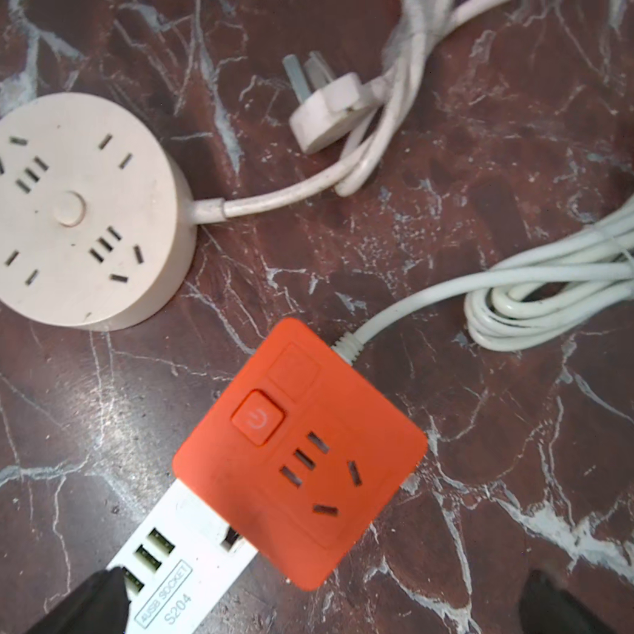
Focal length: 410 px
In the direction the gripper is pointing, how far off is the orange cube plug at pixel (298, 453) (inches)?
Approx. 1.6 in
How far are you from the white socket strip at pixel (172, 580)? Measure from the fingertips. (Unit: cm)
Approx. 12.4 cm
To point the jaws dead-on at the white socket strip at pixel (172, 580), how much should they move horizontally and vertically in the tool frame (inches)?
Left by 2.7 in / down by 3.2 in
